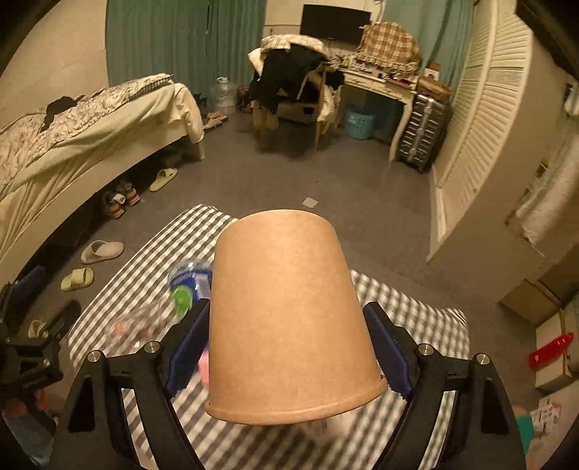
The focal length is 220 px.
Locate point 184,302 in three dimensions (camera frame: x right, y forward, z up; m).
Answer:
(-0.118, 0.223, -0.066)

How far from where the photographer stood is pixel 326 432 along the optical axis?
0.18m

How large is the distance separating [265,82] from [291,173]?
0.65 meters

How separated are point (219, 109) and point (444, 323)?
266.2cm

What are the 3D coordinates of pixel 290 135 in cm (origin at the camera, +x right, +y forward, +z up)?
(1.2, 187.6, 97.9)

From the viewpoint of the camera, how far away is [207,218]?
0.39 meters

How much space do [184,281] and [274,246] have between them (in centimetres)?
18.6

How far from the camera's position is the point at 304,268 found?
0.09 meters

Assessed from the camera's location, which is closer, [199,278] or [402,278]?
[199,278]

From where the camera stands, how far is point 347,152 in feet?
5.84

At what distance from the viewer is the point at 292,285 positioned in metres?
0.09

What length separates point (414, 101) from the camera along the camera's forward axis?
1.35m

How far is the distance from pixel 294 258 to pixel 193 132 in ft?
4.89

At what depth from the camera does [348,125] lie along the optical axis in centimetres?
198.5

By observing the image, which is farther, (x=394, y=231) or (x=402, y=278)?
(x=394, y=231)

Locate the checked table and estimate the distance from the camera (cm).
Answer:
(416, 315), 29.3 cm

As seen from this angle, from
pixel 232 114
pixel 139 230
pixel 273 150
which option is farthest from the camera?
pixel 232 114

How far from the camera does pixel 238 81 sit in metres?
2.46
